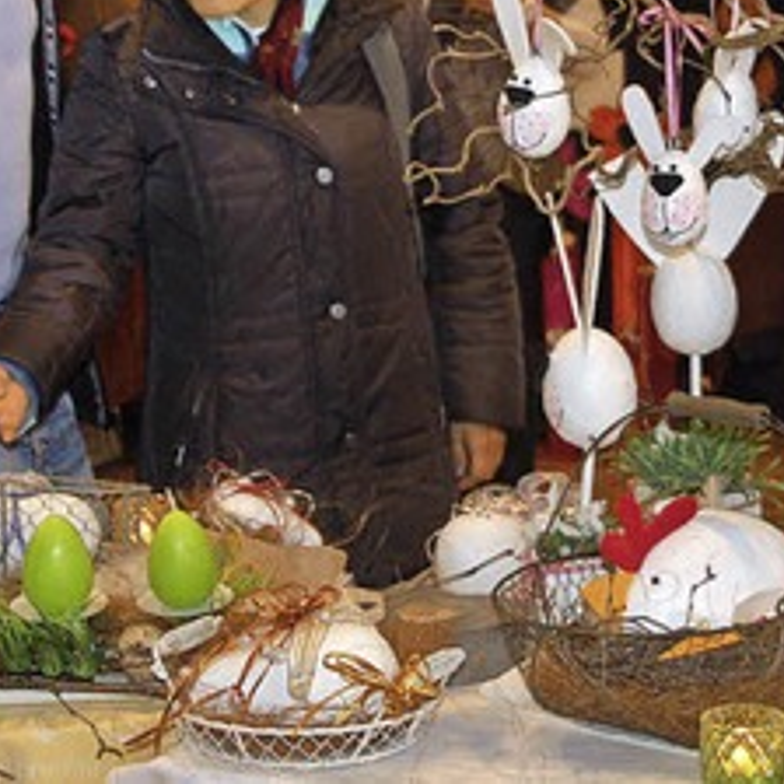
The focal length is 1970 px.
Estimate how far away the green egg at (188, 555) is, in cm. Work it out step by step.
Opposite edges: (184, 509), (184, 614)
Physical span ~ 8.2 cm
Span in pixels = 614 - 509 = 105 px
Distance = focal length * physical span / span in pixels = 1970 * 8.2 / 105 = 153.8 cm
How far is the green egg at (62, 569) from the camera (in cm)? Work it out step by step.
Opposite edges: (58, 515), (58, 622)
Physical span ~ 8.3 cm
Span in pixels = 622 - 515 = 107 px
Distance = focal length * physical span / span in pixels = 1970 * 8.3 / 107 = 152.8 cm
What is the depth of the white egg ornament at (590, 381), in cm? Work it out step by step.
Opposite edges: (590, 327), (590, 450)
Physical span ~ 10.2 cm
Span in pixels = 450 - 327 = 123 px
Distance = focal length * physical span / span in pixels = 1970 * 10.2 / 123 = 163.4 cm
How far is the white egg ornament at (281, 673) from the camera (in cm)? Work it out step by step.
Opposite edges: (190, 685), (400, 667)
Physical span ~ 14.3 cm
Span in pixels = sqrt((400 - 190)**2 + (685 - 667)**2) = 211 px
Distance = focal length * physical span / span in pixels = 1970 * 14.3 / 211 = 133.5 cm
